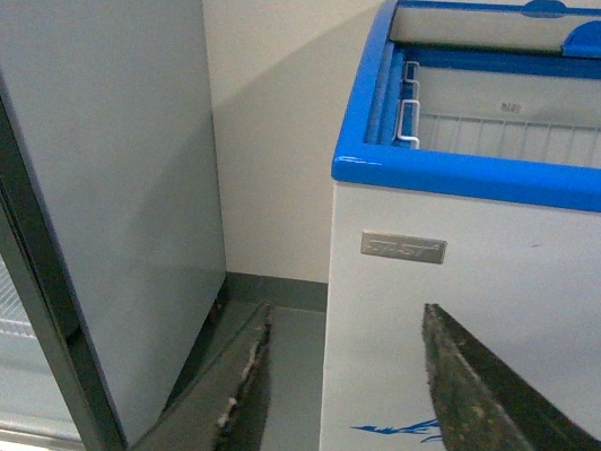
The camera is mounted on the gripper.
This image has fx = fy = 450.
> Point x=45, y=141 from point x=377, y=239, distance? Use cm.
Around 36.8cm.
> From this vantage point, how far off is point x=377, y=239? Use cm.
Around 37.9cm.
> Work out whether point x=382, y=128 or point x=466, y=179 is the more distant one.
Point x=382, y=128.
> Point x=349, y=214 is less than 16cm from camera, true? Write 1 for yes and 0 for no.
0
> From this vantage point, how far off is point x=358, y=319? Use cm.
Around 42.7cm.
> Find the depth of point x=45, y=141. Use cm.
Around 48.4cm.
